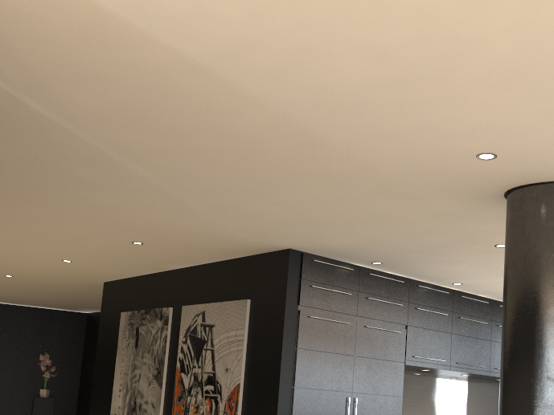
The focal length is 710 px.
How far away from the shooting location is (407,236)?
216 inches

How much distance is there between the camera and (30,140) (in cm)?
408

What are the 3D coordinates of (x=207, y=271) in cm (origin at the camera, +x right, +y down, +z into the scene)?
(-71, 65, 721)

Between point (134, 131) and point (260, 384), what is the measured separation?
308cm

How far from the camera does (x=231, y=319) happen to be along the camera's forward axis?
663cm

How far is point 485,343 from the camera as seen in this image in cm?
777

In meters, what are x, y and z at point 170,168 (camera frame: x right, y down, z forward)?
(-0.63, -0.23, 4.34)

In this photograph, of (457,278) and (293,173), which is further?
(457,278)

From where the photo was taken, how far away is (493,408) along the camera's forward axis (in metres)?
8.82

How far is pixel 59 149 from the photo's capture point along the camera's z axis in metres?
4.19

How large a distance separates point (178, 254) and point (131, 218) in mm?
1309

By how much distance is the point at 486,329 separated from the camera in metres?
7.83

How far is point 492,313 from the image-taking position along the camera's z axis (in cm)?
793

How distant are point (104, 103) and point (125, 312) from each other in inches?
208

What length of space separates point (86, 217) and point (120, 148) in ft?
6.08

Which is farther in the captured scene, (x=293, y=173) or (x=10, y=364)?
(x=10, y=364)

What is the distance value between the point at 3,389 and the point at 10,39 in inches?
423

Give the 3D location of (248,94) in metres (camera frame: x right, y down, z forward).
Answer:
(-0.12, -0.49, 3.23)

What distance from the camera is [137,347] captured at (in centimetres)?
795

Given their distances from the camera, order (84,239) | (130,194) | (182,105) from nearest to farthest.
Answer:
(182,105) < (130,194) < (84,239)

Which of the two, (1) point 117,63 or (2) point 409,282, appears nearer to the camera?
(1) point 117,63

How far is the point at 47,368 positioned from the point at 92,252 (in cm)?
635

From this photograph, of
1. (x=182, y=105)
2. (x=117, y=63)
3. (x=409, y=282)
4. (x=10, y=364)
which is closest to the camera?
(x=117, y=63)
